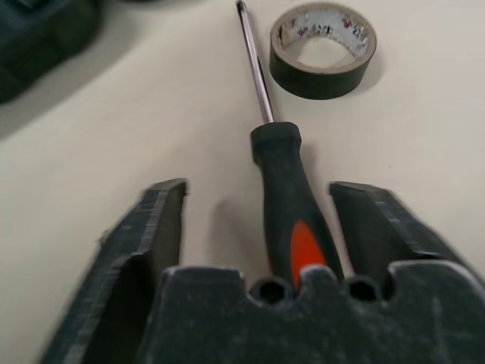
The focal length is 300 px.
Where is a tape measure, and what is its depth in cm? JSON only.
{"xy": [334, 22], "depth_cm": 15.5}
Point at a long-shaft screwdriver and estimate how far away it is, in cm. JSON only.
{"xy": [298, 238], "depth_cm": 9.6}
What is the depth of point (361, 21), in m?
0.146
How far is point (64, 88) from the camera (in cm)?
15.9
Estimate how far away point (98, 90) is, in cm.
15.7
